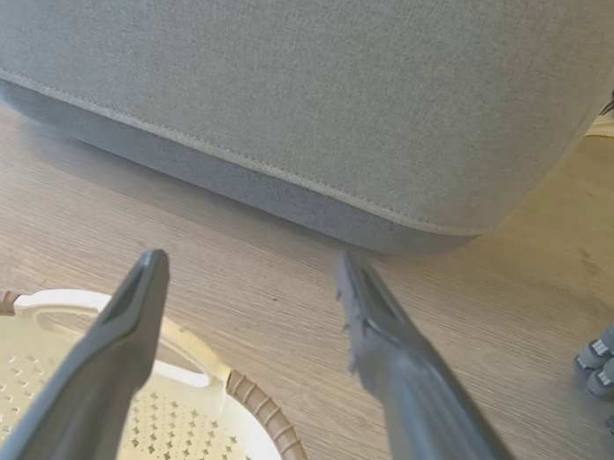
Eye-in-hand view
1. So how far away from us is the spot at pixel column 421, row 41 in this picture? I need it in centimeters.
26.4 centimeters
2. How far away does the spot at pixel column 586, row 95 sit from the point where this was shot? I need it in centimeters.
28.9 centimeters
3. whats closer to the camera the spot at pixel column 256, row 327 or the spot at pixel column 441, row 157
The spot at pixel column 441, row 157
4. So how far away from us is the spot at pixel column 35, row 154 in this picture? I need it in centimeters.
46.4 centimeters
5. What is the depth value of the spot at pixel column 394, row 211? I need it in centimeters.
36.0 centimeters
6. Does the spot at pixel column 308, row 304 fall at a range of less than 80 centimeters from the camera? (Y/N)
Y
